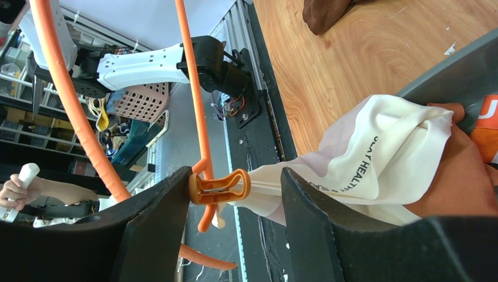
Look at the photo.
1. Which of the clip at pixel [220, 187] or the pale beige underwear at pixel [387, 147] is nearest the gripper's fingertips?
The clip.
